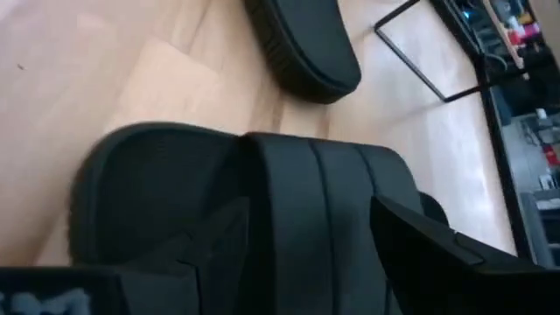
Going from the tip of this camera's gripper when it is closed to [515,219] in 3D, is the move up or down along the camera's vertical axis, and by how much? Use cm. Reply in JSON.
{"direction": "down", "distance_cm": 9.1}

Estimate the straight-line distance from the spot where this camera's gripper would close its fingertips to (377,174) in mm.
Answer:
44

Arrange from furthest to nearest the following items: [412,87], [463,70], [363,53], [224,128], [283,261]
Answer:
[463,70], [412,87], [363,53], [224,128], [283,261]

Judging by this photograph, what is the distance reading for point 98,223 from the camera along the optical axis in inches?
4.01

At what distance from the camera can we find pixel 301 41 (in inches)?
7.53

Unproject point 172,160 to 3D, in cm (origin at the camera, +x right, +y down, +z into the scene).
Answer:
(-4.8, 0.1, 12.7)

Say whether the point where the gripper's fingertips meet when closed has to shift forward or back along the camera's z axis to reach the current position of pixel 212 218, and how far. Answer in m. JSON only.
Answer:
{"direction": "back", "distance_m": 0.025}

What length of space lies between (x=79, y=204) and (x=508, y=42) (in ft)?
9.508

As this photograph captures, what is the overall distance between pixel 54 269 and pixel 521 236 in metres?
0.656

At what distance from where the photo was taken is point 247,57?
187 mm

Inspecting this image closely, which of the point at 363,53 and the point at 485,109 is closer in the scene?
the point at 363,53

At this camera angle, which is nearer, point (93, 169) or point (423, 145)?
point (93, 169)

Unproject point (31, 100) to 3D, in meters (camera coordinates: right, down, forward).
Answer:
(-0.095, -0.022, 0.107)

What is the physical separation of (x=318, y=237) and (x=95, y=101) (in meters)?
0.110

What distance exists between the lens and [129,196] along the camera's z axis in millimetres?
111

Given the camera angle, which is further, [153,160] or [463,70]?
[463,70]

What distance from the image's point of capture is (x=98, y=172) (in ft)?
0.353

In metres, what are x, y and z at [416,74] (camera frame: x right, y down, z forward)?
(0.188, -0.117, 0.394)

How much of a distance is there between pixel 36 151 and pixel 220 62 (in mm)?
103

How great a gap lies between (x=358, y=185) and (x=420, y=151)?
0.244 metres

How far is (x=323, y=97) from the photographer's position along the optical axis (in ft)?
0.682

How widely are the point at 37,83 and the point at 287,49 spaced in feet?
0.430

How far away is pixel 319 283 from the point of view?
10.1 centimetres

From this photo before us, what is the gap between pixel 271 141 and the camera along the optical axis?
0.362 ft

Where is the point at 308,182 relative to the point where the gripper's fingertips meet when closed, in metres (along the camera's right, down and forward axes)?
(0.000, -0.009, 0.002)

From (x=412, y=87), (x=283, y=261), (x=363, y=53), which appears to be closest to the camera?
(x=283, y=261)

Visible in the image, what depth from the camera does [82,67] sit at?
121 mm
